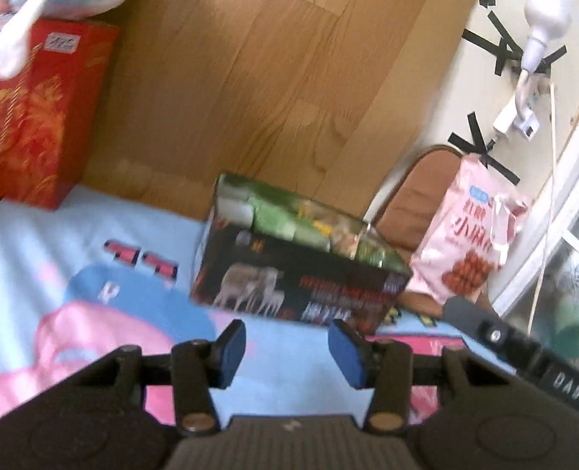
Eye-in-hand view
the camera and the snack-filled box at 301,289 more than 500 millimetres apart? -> No.
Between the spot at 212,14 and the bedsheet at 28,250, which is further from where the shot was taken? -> The spot at 212,14.
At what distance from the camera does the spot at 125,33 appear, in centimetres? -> 28.0 centimetres.
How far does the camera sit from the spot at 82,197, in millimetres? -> 312 millimetres.
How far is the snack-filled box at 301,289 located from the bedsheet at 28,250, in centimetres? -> 24.7 centimetres.
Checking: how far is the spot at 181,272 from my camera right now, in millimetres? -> 286 millimetres.
